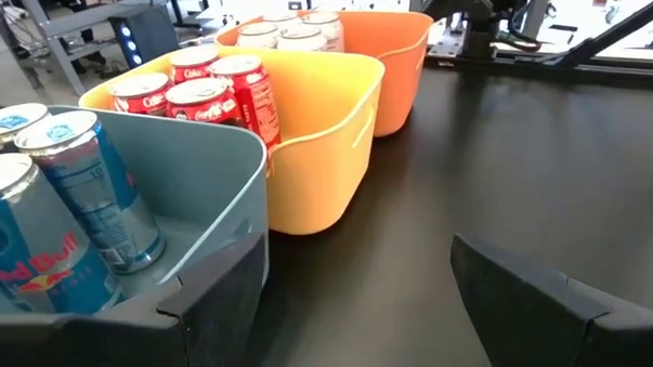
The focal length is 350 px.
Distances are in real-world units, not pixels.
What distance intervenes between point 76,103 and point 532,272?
338.8 cm

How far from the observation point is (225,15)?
4.011m

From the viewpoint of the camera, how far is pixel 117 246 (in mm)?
299

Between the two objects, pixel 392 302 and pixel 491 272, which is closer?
pixel 491 272

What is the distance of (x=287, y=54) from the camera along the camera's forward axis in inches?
15.80

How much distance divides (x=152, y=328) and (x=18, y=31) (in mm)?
4052

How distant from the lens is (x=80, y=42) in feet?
10.251

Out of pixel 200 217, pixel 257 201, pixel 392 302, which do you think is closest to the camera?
pixel 257 201

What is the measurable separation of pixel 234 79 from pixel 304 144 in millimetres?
135

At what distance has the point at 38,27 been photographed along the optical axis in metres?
2.583

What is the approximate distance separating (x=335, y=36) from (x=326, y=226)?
0.952ft

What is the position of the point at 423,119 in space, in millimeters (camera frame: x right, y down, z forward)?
(138, -90, 498)

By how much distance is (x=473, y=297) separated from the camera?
92mm

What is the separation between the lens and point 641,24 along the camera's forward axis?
50.8 cm

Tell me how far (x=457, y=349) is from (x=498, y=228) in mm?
132

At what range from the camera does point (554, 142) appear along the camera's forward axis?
434 millimetres

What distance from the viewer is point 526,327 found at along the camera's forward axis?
0.071m

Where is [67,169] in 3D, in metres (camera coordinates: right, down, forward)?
(-0.186, -0.010, 0.249)

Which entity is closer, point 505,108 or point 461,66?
point 505,108

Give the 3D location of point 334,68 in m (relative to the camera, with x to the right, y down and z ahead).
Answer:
(0.008, -0.126, 0.387)

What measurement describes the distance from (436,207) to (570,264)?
0.121 meters

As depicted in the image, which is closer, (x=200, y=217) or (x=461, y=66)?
(x=200, y=217)

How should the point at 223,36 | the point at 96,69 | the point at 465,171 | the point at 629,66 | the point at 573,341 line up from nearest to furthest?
the point at 573,341
the point at 465,171
the point at 223,36
the point at 629,66
the point at 96,69
